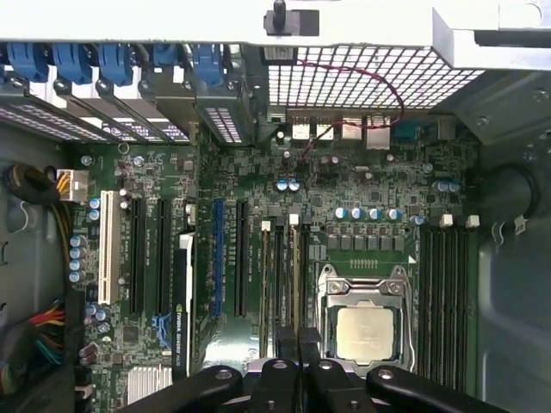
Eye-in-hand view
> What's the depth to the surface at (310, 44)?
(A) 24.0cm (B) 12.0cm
(B) 12.0cm
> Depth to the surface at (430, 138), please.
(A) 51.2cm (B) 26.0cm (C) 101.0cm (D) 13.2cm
(B) 26.0cm
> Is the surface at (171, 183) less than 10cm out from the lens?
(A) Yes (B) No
(B) No
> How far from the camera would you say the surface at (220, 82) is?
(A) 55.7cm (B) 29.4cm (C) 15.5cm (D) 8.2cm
(C) 15.5cm
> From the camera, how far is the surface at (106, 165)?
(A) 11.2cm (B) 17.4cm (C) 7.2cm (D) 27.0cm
(D) 27.0cm
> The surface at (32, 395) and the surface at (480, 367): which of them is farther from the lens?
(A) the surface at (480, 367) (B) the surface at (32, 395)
(A) the surface at (480, 367)
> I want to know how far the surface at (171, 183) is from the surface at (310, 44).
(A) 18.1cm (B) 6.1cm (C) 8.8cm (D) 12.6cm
(A) 18.1cm
